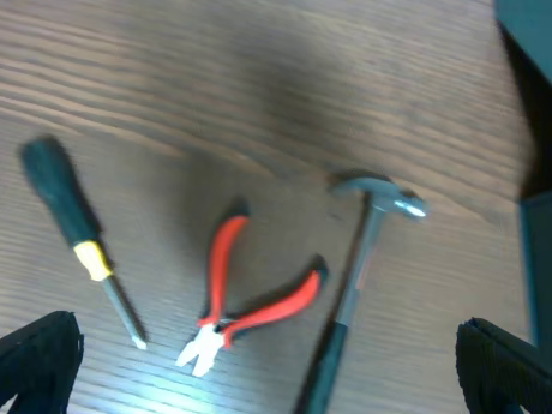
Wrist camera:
Input: how much to nudge the hand left or right for the pliers
(in cm)
Output: left 3.2 cm
Input: Depth to the pliers, please. (in cm)
Output: 24.6 cm
